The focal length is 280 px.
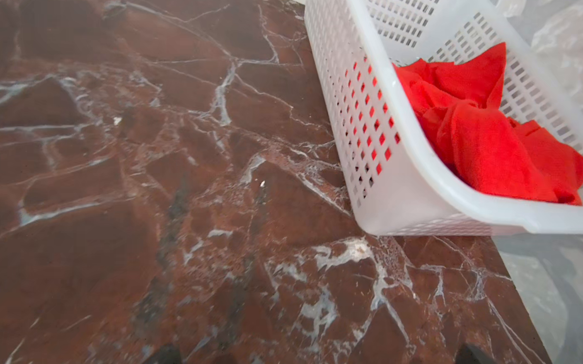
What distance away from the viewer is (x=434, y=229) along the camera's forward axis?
19.7 centimetres

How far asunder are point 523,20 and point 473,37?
0.053m

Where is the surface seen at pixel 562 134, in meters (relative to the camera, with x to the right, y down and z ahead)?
(0.269, -0.044, 0.255)

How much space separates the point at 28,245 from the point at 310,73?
0.858ft

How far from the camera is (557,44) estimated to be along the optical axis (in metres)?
0.289

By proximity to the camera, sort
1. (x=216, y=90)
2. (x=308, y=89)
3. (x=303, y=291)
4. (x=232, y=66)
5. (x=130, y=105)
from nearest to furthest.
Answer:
(x=303, y=291)
(x=130, y=105)
(x=216, y=90)
(x=232, y=66)
(x=308, y=89)

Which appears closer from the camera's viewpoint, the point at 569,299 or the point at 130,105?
the point at 130,105

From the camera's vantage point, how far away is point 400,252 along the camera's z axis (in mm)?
223

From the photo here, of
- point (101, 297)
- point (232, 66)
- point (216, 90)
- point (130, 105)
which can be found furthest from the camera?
point (232, 66)

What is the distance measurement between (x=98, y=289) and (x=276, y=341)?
0.311ft

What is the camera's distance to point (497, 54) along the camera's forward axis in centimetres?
31.7

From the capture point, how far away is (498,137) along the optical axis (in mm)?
169

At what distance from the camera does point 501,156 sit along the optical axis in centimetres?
16.6

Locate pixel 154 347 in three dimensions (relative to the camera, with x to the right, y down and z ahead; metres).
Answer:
(-0.066, 0.076, 0.140)

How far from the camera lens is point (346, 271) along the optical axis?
0.197m

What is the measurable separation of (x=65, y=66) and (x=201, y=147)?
0.331 ft

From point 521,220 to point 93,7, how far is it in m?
0.329

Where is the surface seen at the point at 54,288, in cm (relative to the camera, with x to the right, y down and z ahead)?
(-11.1, 4.8, 14.0)

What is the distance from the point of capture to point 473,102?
317 mm

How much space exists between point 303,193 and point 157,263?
0.109m

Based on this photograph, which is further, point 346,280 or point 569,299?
point 569,299

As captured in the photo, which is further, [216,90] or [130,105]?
[216,90]

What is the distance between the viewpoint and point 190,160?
203 mm
